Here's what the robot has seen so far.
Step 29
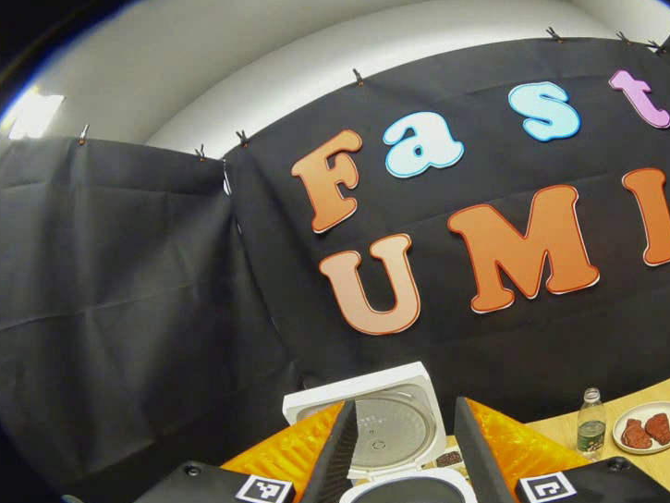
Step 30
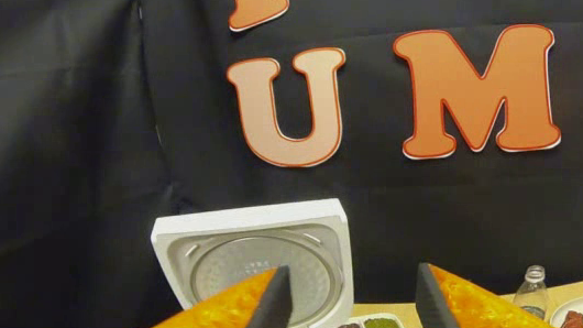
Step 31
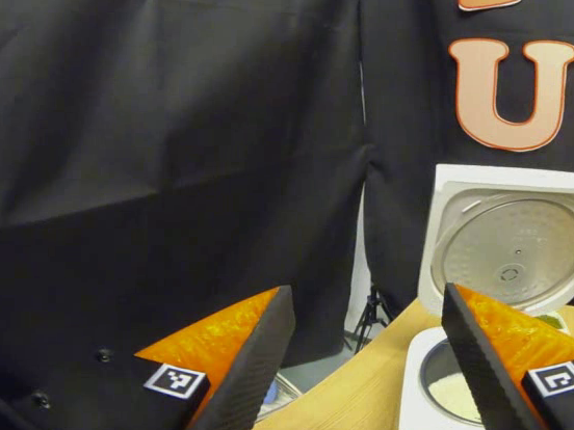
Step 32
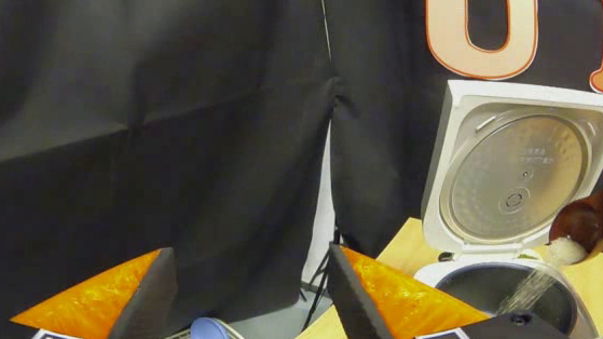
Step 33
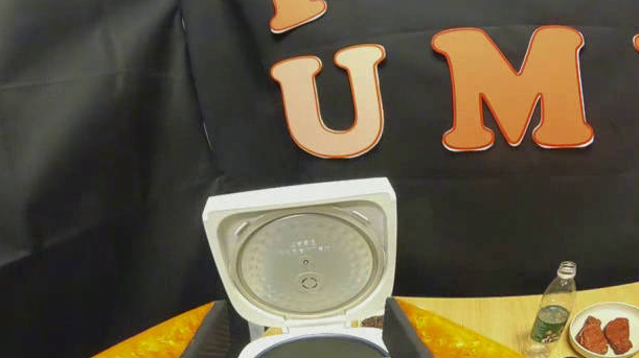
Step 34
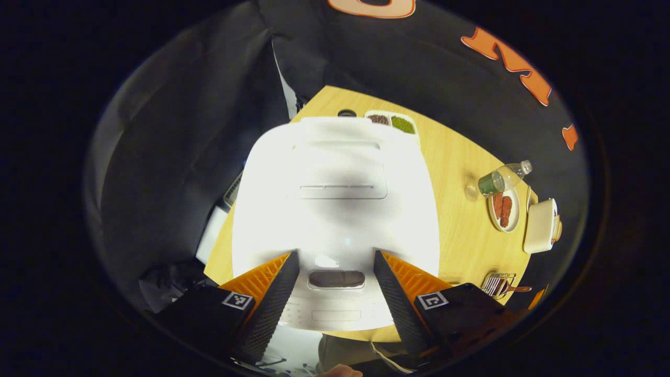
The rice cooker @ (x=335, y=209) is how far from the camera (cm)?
17.8 centimetres
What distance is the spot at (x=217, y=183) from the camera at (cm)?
74.0 centimetres
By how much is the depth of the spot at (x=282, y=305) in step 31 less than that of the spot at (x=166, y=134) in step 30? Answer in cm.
90.9 centimetres
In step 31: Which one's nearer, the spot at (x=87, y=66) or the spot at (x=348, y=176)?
the spot at (x=87, y=66)
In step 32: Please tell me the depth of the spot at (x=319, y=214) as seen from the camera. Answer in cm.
127.7 centimetres
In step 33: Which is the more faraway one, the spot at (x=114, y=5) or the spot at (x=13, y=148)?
the spot at (x=114, y=5)
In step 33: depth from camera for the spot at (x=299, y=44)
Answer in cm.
83.2 centimetres
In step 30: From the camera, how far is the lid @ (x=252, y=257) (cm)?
41.4 centimetres
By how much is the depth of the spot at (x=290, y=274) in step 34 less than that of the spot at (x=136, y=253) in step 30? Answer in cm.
78.4 centimetres
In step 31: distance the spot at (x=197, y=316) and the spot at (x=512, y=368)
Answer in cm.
74.0 centimetres
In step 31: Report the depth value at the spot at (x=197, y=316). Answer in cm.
72.6 centimetres
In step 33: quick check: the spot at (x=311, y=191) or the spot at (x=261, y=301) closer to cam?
the spot at (x=311, y=191)
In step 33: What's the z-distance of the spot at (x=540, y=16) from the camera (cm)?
54.0 centimetres
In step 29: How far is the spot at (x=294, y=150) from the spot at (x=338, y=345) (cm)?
82.2 centimetres
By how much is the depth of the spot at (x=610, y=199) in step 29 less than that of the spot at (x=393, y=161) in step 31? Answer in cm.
47.1 centimetres
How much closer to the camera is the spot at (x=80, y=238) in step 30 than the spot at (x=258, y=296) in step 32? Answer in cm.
53.6 centimetres
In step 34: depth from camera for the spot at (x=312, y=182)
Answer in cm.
18.8 centimetres
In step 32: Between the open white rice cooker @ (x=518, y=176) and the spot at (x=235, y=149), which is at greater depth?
the spot at (x=235, y=149)
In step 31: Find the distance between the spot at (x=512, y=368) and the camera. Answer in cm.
7.3 centimetres
